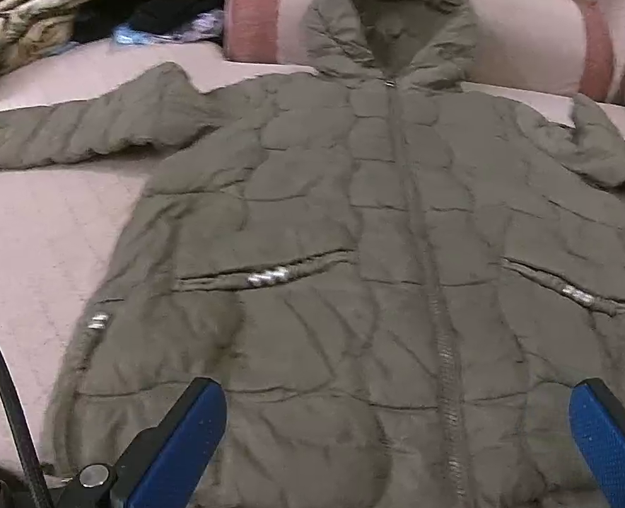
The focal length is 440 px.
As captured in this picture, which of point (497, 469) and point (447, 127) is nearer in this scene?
point (497, 469)

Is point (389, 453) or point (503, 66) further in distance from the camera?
point (503, 66)

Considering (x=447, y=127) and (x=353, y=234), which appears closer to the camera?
(x=353, y=234)

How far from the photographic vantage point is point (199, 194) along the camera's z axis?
380mm

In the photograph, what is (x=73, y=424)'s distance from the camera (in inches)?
8.71

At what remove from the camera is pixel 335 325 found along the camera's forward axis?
27.9 centimetres

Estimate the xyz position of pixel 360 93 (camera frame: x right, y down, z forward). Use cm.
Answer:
(5.8, -21.4, 55.3)

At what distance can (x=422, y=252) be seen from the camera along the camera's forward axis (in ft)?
1.133

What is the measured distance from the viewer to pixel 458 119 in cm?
52.2

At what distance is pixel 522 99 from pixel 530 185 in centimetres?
38.0

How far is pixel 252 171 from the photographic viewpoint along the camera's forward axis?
1.346 feet

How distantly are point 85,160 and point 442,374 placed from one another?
45.6 cm

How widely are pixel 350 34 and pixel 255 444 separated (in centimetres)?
56.1

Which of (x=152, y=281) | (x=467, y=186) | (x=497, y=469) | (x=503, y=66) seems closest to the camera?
(x=497, y=469)

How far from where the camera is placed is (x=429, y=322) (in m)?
0.284

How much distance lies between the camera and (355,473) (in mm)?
211

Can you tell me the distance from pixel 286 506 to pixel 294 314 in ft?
0.411

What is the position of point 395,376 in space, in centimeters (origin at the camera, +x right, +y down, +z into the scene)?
(4.8, 7.4, 25.0)

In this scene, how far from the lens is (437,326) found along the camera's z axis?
282 mm

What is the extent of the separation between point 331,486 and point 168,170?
12.34 inches

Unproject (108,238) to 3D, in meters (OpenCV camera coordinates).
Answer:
(-0.191, -0.015, 0.374)

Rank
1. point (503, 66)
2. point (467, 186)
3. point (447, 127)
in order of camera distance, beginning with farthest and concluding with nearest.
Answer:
point (503, 66), point (447, 127), point (467, 186)

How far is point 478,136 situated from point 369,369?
0.360 meters
